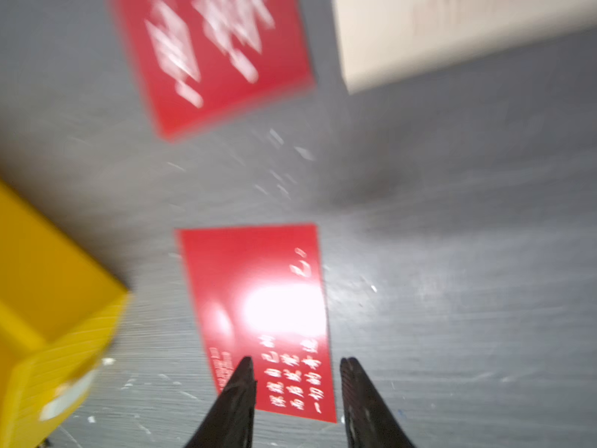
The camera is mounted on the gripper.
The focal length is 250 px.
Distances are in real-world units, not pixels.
> what is distance between pixel (110,161) and pixel (116,206)
3.0 cm.
> what is distance between pixel (588,280) and pixel (556,183)
A: 15.9 cm
B: 6.9 cm
C: 4.5 cm
D: 10.5 cm
C
> what is distance between pixel (285,109) and pixel (415,136)
A: 3.0 cm
B: 13.9 cm
C: 6.5 cm
C
